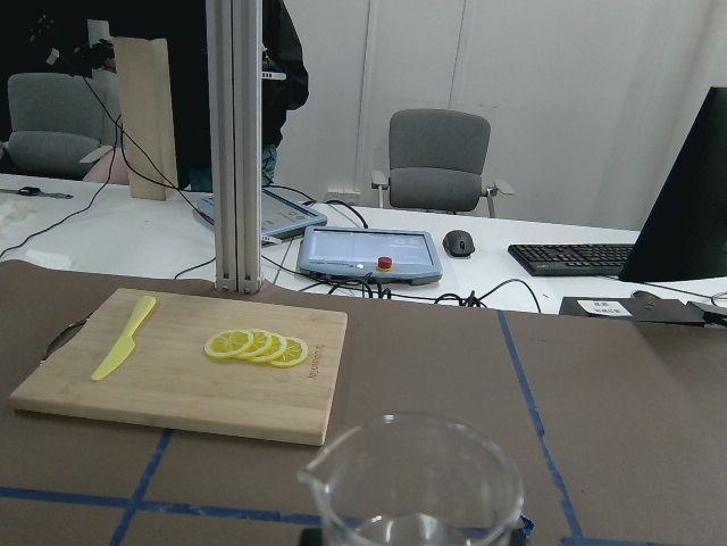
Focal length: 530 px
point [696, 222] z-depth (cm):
82
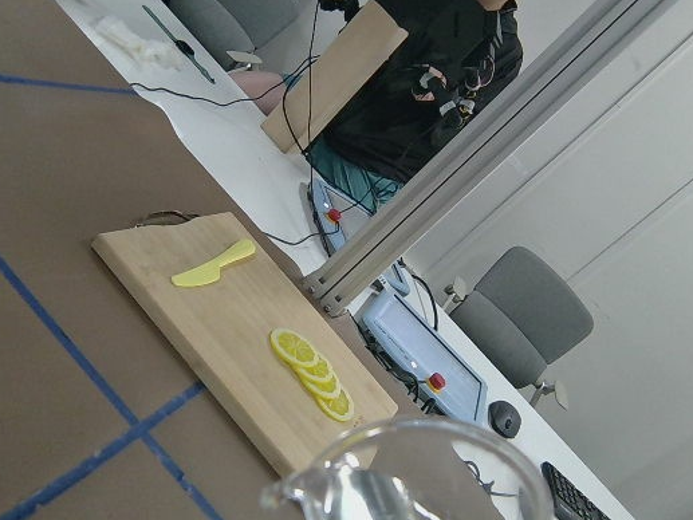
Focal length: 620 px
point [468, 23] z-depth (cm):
129
